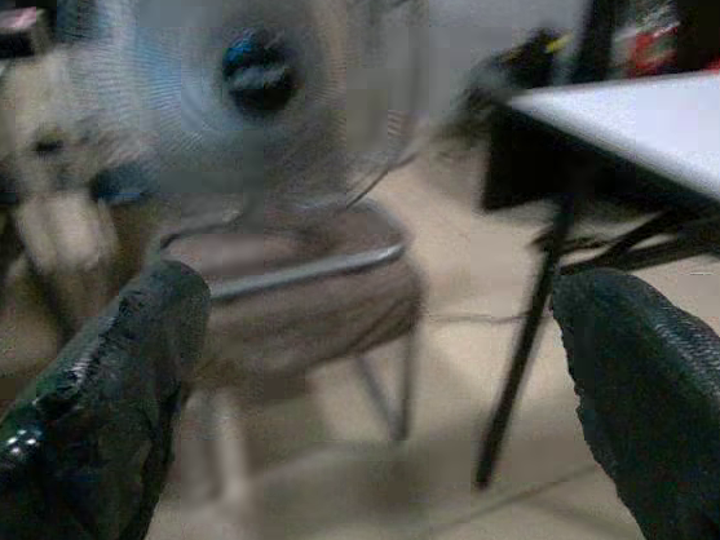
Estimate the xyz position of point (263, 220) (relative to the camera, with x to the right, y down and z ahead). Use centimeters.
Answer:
(-15.5, -8.0, 83.4)

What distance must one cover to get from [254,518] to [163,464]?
93.9 centimetres

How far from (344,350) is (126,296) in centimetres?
72.1

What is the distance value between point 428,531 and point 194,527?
39.6 cm

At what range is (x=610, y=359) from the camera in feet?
0.275

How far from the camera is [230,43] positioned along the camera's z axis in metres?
0.642

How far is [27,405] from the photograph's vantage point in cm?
6.0

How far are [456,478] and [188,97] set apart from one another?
0.773 metres

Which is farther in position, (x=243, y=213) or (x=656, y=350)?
(x=243, y=213)

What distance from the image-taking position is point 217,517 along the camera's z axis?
916 millimetres

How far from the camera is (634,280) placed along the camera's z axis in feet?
0.279

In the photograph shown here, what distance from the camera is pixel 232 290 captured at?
74.1 cm

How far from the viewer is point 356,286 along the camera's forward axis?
0.770m

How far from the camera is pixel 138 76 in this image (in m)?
0.641

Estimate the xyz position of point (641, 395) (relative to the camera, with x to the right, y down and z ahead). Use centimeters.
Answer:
(4.0, 1.8, 7.6)

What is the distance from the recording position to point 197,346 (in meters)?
0.095

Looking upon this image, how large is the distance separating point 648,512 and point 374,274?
0.708 m

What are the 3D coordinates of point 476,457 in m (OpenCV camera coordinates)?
(0.215, 0.347, 0.989)

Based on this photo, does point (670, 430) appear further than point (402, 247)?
No

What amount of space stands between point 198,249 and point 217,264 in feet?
0.165

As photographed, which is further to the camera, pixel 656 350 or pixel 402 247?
pixel 402 247
